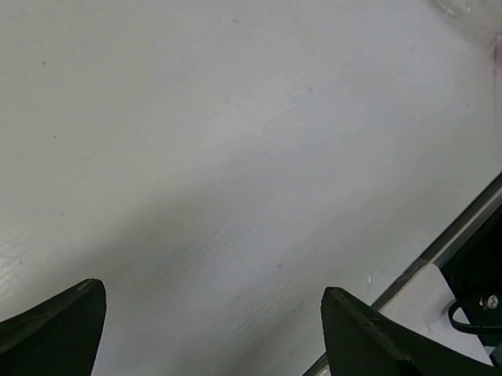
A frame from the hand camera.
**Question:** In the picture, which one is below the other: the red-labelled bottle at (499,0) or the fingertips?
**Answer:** The fingertips.

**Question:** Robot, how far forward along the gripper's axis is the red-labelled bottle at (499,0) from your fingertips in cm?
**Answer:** About 25.7 cm.

